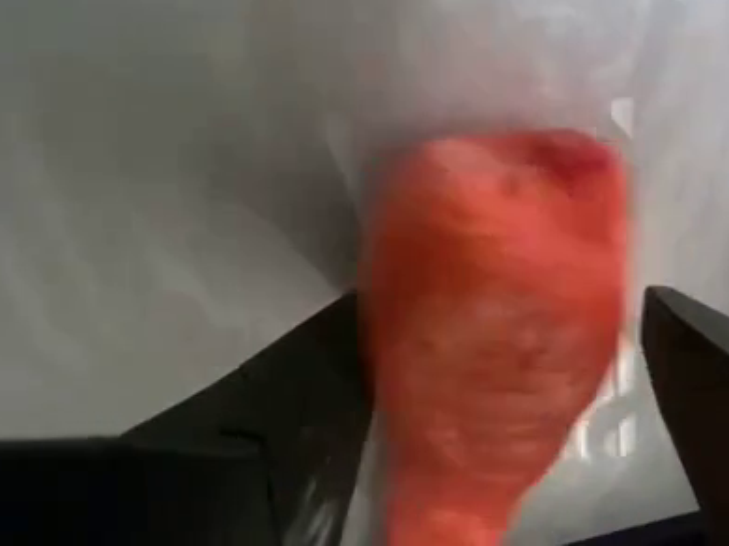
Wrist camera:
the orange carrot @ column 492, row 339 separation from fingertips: 2.6 centimeters
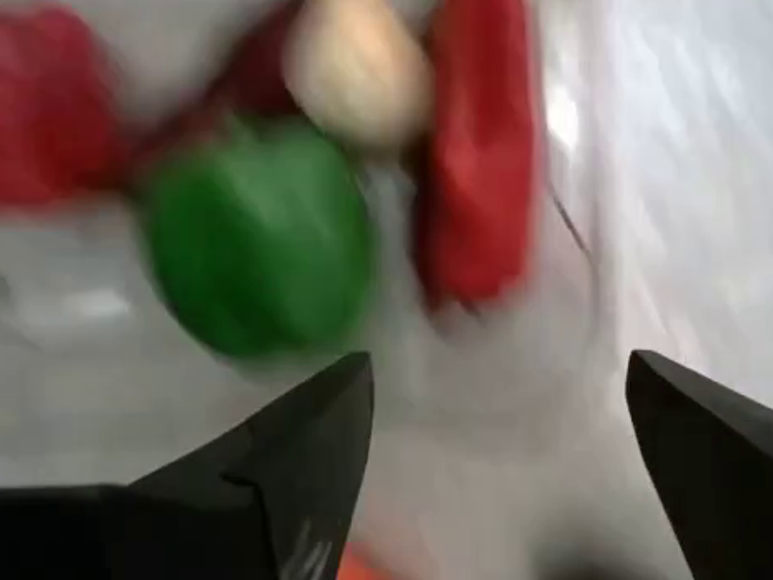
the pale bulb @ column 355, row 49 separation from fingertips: 11.2 centimeters
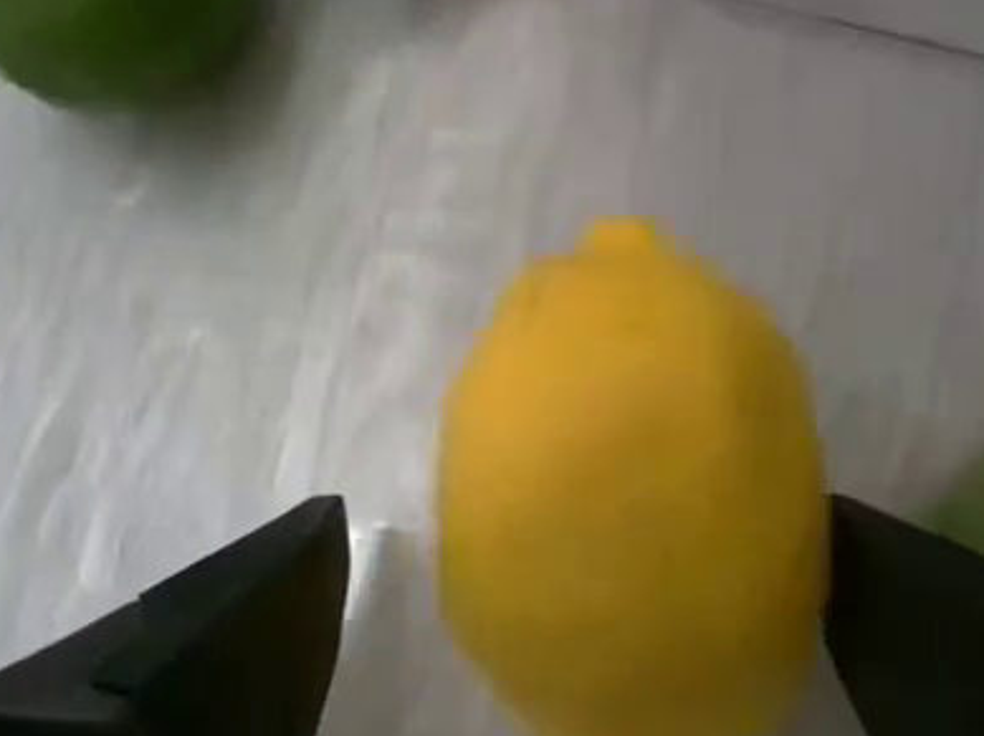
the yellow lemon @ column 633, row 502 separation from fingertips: 2.8 centimeters
